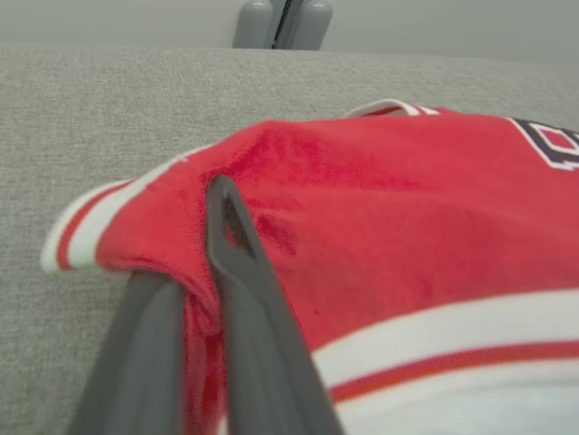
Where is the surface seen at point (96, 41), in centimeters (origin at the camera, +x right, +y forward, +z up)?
(-22.1, 48.0, 20.3)

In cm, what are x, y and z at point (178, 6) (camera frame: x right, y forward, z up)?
(-12.2, 47.5, 23.7)

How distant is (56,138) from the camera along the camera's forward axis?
16.7 cm

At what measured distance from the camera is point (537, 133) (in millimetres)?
173

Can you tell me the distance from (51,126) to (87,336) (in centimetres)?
9.3

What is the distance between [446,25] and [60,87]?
1.841 feet

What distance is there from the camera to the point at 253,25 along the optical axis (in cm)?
51.7

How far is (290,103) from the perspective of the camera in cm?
21.8

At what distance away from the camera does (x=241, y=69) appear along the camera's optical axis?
23.3 cm

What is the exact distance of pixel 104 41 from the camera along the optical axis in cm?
48.3

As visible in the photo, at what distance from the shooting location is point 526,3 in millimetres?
615

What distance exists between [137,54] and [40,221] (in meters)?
0.118

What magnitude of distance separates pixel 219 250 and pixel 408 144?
8.4 cm

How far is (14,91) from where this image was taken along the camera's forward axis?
7.14 inches

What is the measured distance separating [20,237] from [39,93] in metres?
0.080

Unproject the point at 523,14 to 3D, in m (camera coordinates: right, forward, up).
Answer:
(0.315, 0.630, 0.274)

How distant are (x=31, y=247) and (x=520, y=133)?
0.558 ft

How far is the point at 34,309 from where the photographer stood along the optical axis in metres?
0.126
